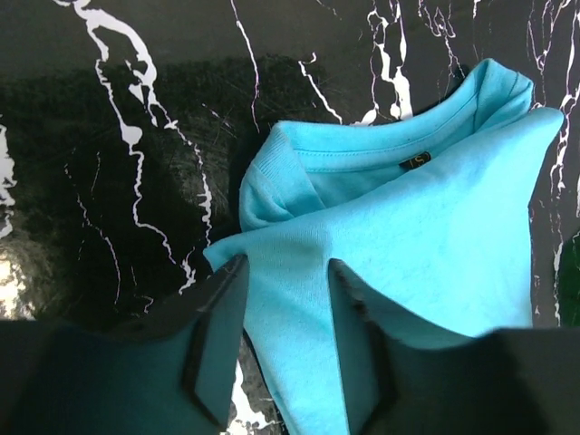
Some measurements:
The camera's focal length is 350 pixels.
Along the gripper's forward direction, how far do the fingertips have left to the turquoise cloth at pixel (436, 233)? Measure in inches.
approximately 1.2 in
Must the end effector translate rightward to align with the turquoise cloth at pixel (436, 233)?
yep
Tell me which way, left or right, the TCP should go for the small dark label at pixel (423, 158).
right
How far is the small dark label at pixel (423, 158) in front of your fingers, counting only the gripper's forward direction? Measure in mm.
approximately 74 mm
